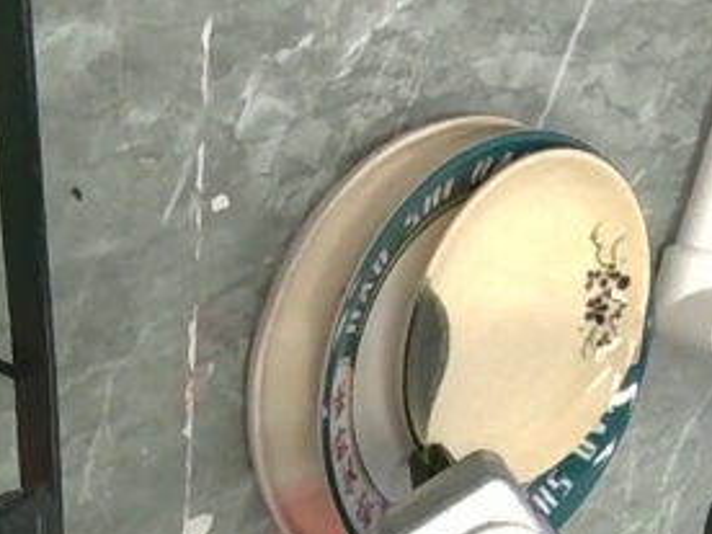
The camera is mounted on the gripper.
the surface at x=604, y=230 depth estimate (mm): 501
less depth (the surface at x=70, y=354 vs the surface at x=514, y=416): surface at x=70, y=354
nearer to lens (the surface at x=653, y=290 / the surface at x=488, y=156): surface at x=488, y=156
the surface at x=65, y=248 observed depth (mm): 369
distance camera to the surface at x=243, y=6 (mm): 392
